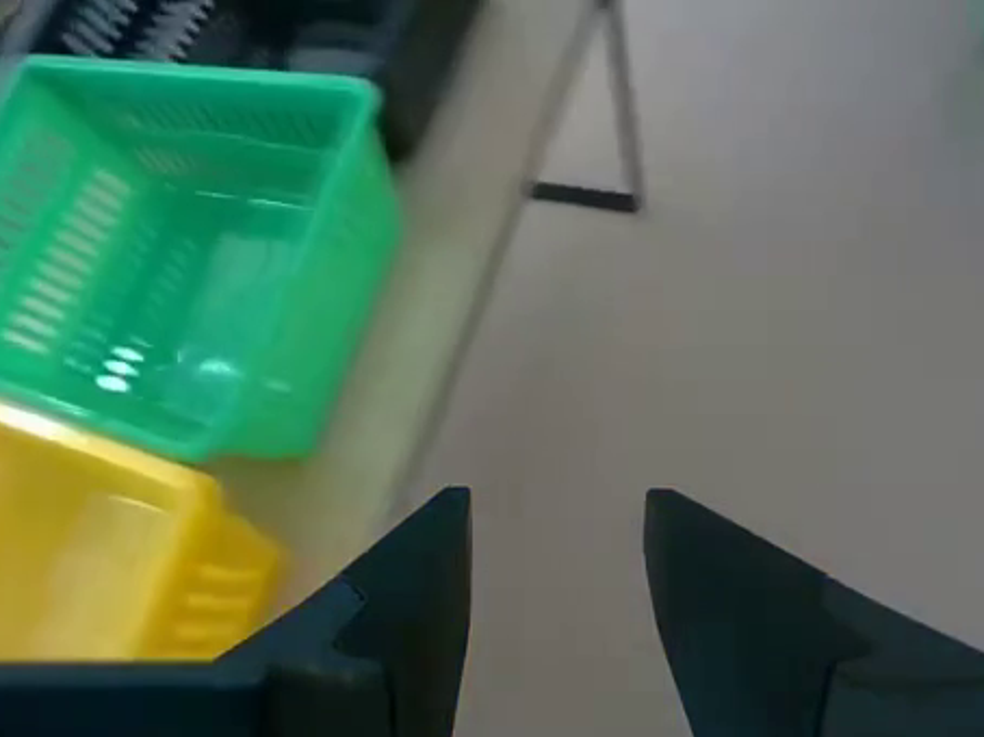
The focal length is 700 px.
how far ahead along the gripper direction is the thin shelf leg @ (620, 107)
Reply in plain English. Roughly 34.6 centimeters.
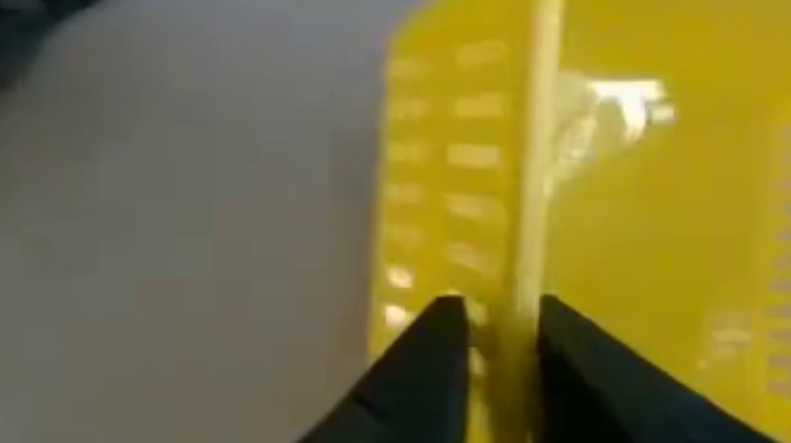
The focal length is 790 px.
how far ahead along the gripper direction is the loose yellow basket @ (729, 235)
Reply in plain English. Roughly 8.2 centimeters.
